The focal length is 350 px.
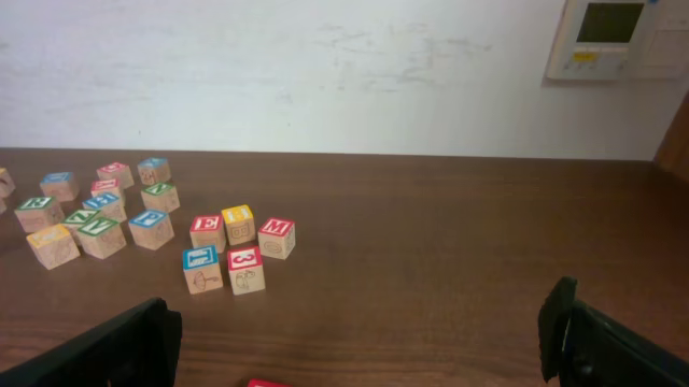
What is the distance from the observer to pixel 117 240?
1.235 feet

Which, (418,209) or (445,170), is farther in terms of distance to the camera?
(445,170)

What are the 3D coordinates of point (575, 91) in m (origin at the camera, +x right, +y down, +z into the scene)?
(0.389, -0.167, 0.575)

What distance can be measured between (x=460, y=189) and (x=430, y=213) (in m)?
0.091

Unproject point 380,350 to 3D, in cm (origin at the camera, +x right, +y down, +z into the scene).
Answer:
(3.1, 12.7, 27.8)

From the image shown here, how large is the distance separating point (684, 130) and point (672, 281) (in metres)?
0.389

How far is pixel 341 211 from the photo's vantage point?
1.508 ft

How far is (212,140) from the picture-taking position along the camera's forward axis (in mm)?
619

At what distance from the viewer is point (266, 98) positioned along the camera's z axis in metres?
0.581

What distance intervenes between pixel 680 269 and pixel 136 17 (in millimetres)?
772

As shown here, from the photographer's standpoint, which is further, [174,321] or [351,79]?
[351,79]

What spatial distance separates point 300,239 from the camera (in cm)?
40.5

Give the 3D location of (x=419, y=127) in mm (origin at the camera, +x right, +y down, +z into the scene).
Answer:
(135, -113, 605)

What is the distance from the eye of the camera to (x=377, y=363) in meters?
0.268

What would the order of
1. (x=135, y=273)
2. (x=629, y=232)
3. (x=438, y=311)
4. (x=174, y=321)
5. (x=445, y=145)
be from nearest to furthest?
(x=174, y=321)
(x=438, y=311)
(x=135, y=273)
(x=629, y=232)
(x=445, y=145)

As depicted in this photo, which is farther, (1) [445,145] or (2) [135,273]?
(1) [445,145]

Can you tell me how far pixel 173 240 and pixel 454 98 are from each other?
1.549 ft

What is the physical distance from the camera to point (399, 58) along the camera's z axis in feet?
1.805

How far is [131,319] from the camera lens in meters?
0.075

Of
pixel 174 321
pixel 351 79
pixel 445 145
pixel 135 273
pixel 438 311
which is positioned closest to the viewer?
pixel 174 321

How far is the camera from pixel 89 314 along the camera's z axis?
0.997 feet

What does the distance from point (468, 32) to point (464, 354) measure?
0.463 m

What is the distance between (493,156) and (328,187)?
0.322 metres
